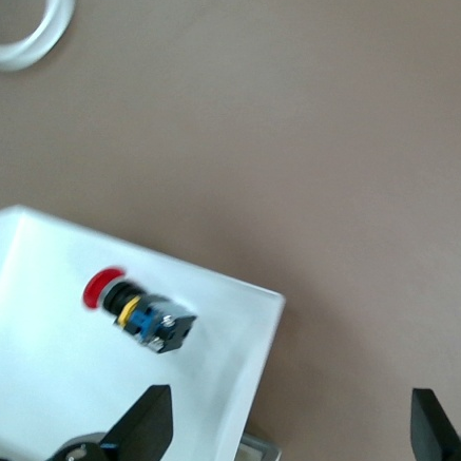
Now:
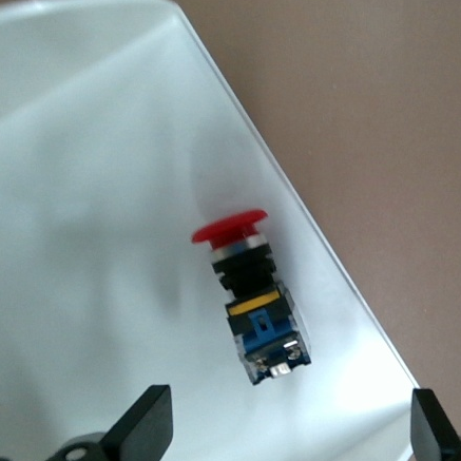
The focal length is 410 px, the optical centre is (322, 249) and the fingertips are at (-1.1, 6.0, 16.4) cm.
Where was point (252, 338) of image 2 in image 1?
[141, 330]
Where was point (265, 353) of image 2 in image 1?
[152, 334]
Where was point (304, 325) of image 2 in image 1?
[182, 307]
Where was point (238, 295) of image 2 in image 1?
[118, 314]
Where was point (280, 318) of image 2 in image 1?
[146, 310]
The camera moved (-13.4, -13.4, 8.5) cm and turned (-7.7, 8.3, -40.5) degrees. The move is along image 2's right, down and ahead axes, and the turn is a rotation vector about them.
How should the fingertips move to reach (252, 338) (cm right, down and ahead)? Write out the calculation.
Match in image 1: (141, 330)
Lens distortion: small
Without the rotation = (141, 330) rotated by (7.7, -8.3, 40.5) degrees = (77, 113)
Parallax in y = 113 - 338 = -225 px
Pixels from centre = 113 - 249 = -136 px
Depth = (focal length * move down - pixels from centre * move ahead) / parallax = (410 * (-13.4) - (-136) * 8.5) / (-225) = (-5494 - (-1156)) / (-225) = -4338 / (-225) = 19.3 cm
Right of the camera = (x - centre x) * depth / focal length = (252 - 322) * 19.3 / 410 = -3.3 cm
Down from the camera = (y - centre y) * depth / focal length = (338 - 249) * 19.3 / 410 = 4.2 cm
Offset = (right, down, depth) - fingertips = (-3.3, 4.2, 19.3) - (-1.1, 6.0, 16.4) = (-2.2, -1.8, 2.9) cm
Between the fingers? no
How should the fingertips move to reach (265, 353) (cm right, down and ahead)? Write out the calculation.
Match in image 1: (152, 334)
Lens distortion: small
Without the rotation = (152, 334) rotated by (7.7, -8.3, 40.5) degrees = (85, 125)
Parallax in y = 125 - 353 = -228 px
Pixels from centre = 125 - 249 = -124 px
Depth = (focal length * move down - pixels from centre * move ahead) / parallax = (410 * (-13.4) - (-124) * 8.5) / (-228) = (-5494 - (-1054)) / (-228) = -4440 / (-228) = 19.5 cm
Right of the camera = (x - centre x) * depth / focal length = (265 - 322) * 19.5 / 410 = -2.7 cm
Down from the camera = (y - centre y) * depth / focal length = (353 - 249) * 19.5 / 410 = 4.9 cm
Offset = (right, down, depth) - fingertips = (-2.7, 4.9, 19.5) - (-1.1, 6.0, 16.4) = (-1.6, -1.1, 3.1) cm
Between the fingers? no
